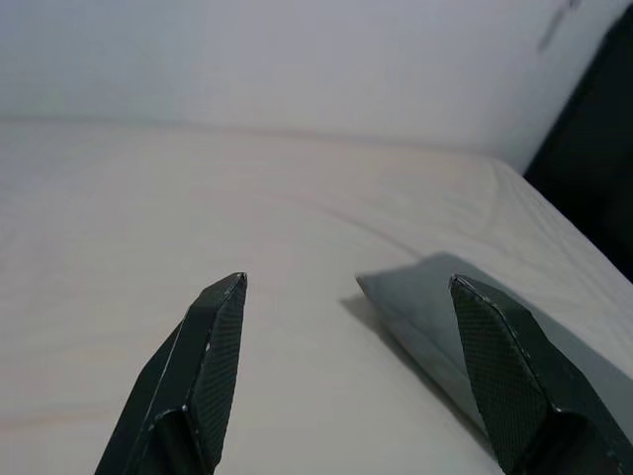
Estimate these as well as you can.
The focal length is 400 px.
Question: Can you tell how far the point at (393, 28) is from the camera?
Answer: 891 millimeters

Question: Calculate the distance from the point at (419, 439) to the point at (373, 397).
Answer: 69 millimeters

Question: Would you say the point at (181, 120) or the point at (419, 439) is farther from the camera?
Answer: the point at (181, 120)

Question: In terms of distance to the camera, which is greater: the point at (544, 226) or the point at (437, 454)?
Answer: the point at (544, 226)

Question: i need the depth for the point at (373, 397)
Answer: 488 millimeters

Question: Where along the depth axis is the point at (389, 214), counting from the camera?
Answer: 822 millimeters

